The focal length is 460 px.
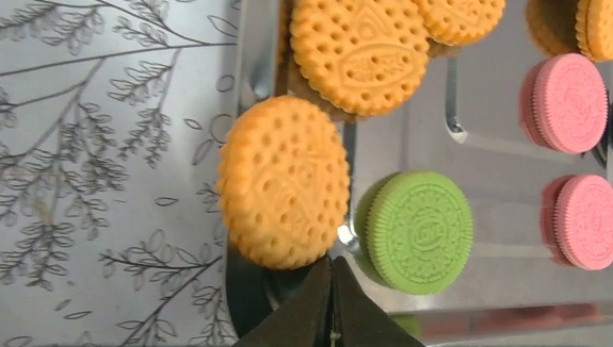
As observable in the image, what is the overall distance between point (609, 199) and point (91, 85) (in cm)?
22.4

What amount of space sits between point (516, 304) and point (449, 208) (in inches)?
2.57

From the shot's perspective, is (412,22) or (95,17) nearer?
(95,17)

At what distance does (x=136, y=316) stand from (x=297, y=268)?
4.8cm

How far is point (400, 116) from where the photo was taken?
0.172 meters

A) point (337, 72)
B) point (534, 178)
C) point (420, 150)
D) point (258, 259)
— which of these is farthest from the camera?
point (534, 178)

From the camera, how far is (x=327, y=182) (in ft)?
0.452

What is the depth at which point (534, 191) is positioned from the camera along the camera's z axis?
0.201 meters

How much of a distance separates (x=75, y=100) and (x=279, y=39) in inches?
2.44

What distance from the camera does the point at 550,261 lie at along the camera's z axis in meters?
0.202

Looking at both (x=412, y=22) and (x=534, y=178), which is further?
(x=534, y=178)

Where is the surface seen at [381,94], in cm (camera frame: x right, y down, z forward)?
(2.5, -2.6, 15.4)

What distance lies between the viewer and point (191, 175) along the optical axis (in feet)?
0.462

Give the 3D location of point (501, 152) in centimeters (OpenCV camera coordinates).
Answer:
(8.4, -0.9, 19.3)

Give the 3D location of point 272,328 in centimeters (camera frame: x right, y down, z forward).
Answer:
(-0.6, 2.9, 8.6)

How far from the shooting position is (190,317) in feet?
0.451

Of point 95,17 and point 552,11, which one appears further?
point 552,11

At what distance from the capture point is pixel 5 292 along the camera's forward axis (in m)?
0.120

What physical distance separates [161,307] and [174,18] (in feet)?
0.280

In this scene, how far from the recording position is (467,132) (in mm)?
185

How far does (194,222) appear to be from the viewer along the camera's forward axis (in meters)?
0.140

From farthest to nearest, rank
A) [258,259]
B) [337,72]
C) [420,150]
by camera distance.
[420,150]
[337,72]
[258,259]

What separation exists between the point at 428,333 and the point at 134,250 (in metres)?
0.107
